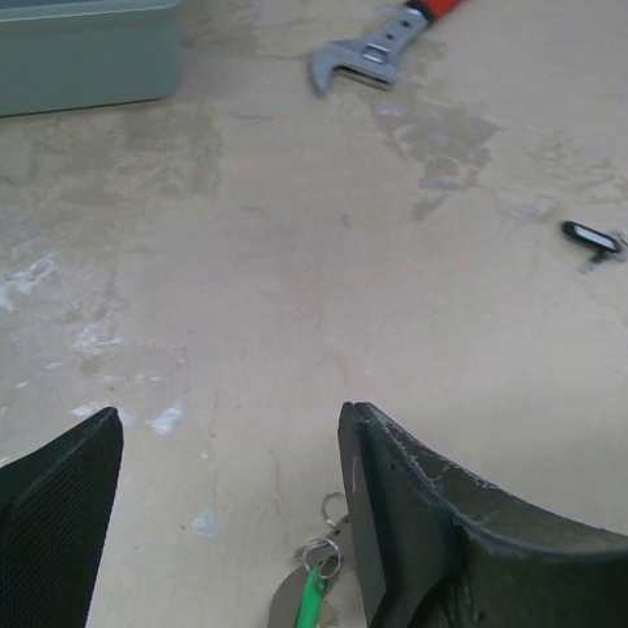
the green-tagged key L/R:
right
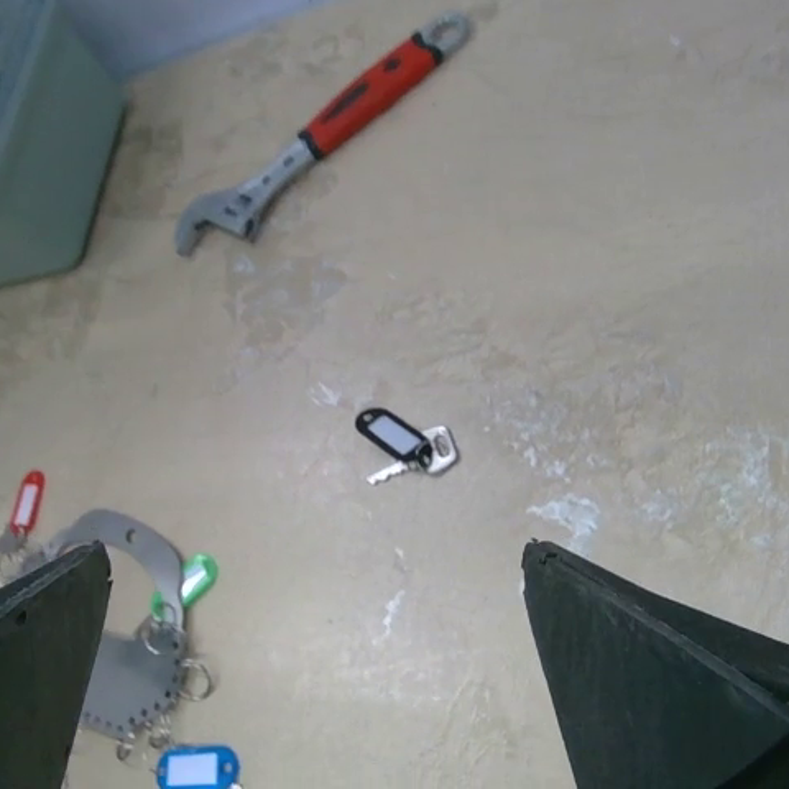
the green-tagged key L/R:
left
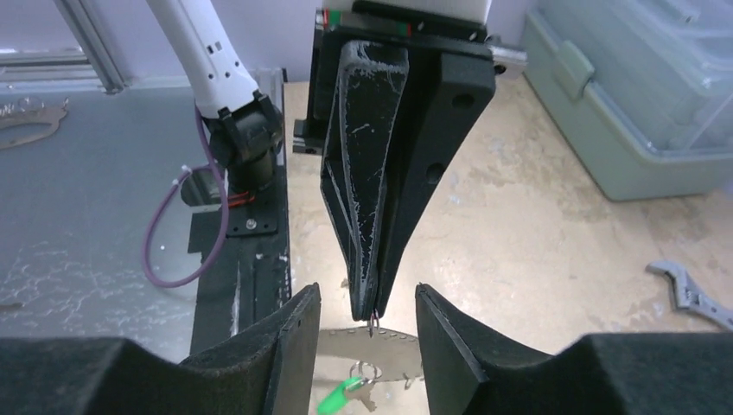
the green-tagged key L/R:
left
